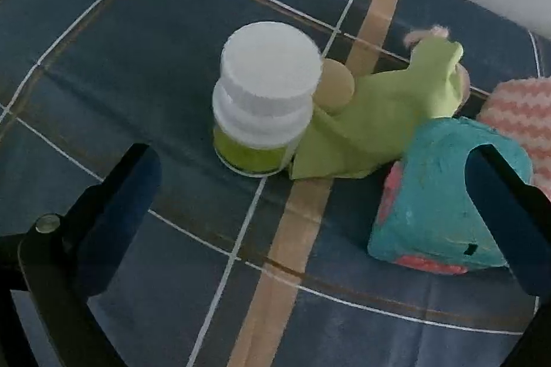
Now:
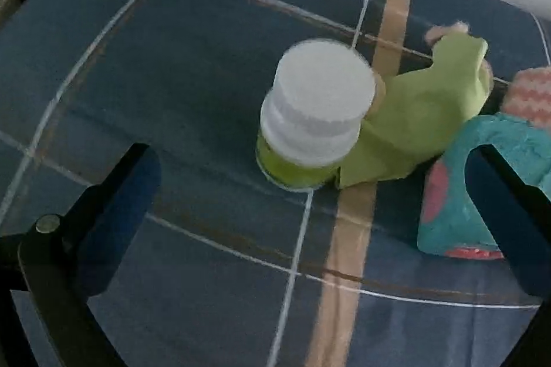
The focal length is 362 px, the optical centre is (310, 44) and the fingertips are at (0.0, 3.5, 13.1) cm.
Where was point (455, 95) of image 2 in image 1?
[422, 97]
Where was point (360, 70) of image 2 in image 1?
[308, 50]
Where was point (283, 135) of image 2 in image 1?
[229, 113]
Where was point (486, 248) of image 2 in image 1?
[436, 259]
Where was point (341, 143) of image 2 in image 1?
[287, 125]
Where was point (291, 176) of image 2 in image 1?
[241, 158]
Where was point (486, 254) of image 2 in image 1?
[436, 266]
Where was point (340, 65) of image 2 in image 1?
[288, 44]
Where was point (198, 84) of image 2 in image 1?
[170, 65]
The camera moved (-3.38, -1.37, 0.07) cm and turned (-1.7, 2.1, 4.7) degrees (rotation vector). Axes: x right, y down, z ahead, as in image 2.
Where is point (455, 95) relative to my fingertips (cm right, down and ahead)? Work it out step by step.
In image 1: (422, 97)
Lens distortion: too large to triangulate
Estimated depth ≈ 25.6 cm
Right of the camera ≈ 10.9 cm
Down from the camera ≈ 3.8 cm
From the fingertips = (right, down, depth) - fingertips = (10.9, 3.8, 25.6) - (0.0, 3.5, 13.1) = (10.9, 0.3, 12.5) cm
Between the fingers? no
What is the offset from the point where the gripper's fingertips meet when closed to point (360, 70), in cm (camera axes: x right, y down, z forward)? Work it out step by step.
In image 1: (308, 50)
Lens distortion: small
Corrected for the turn = (308, 50) rotated by (1.7, -2.1, -4.7) degrees = (295, 40)
Parallax in x = 295 - 360 = -65 px
Pixels from centre = 295 - 310 = -15 px
Depth = (focal length · move right - pixels from centre · move ahead) / parallax = (362 · (-3.38) - (-15) · 0.07) / (-65) = (-1223.56 - (-1.05)) / (-65) = -1222.51 / (-65) = 18.8 cm
Right of the camera = (x - centre x) · depth / focal length = (360 - 310) · 18.8 / 362 = 2.6 cm
Down from the camera = (y - centre y) · depth / focal length = (70 - 44) · 18.8 / 362 = 1.4 cm
From the fingertips = (right, down, depth) - fingertips = (2.6, 1.4, 18.8) - (0.0, 3.5, 13.1) = (2.6, -2.1, 5.7) cm
Between the fingers? no
